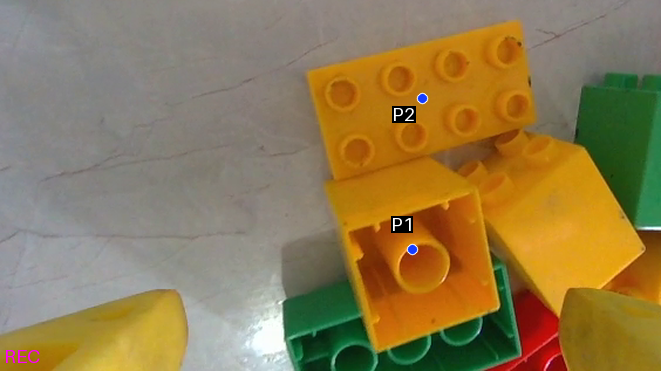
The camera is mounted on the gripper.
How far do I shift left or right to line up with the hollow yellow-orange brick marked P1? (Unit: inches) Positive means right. +0.4
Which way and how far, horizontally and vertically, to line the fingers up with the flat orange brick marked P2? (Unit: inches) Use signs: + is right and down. (+0.6, -1.0)
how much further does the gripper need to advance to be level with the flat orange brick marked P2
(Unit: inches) 2.1
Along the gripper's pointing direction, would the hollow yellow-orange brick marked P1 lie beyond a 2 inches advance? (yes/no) no
